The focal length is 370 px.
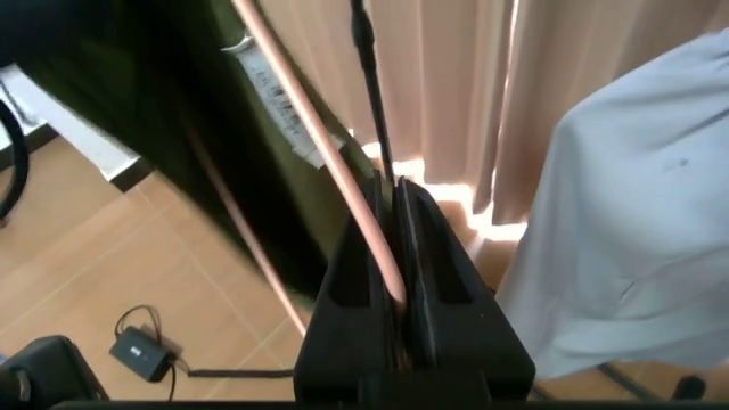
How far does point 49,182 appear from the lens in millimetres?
1925

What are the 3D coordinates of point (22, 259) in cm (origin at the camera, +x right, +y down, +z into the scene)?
(-153.6, 24.9, 166.1)

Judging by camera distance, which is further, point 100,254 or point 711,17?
point 100,254

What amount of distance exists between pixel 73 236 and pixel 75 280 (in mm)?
258

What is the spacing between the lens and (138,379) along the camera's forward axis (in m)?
1.21

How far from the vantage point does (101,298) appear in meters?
1.43

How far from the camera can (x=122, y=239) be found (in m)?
1.57

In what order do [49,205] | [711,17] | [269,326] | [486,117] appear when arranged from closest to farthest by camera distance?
[711,17] < [486,117] < [269,326] < [49,205]

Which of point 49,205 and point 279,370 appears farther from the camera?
point 49,205

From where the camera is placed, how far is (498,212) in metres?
1.04

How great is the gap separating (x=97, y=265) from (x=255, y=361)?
2.919ft

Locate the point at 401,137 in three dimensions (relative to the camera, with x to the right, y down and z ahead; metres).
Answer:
(0.118, -0.199, 1.102)

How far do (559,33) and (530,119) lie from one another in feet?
0.60

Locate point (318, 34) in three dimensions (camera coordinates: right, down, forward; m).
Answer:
(-0.115, -0.451, 0.984)

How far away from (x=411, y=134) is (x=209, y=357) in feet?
3.11

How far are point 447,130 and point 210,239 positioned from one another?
1020mm

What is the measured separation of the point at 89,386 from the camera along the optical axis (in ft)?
1.34

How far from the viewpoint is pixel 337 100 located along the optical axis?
1.19 meters

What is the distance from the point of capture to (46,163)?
2.02 m

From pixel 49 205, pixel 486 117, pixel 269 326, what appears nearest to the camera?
pixel 486 117

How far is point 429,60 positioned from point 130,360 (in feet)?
4.10

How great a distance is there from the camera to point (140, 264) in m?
1.47

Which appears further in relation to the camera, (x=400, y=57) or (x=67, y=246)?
(x=67, y=246)
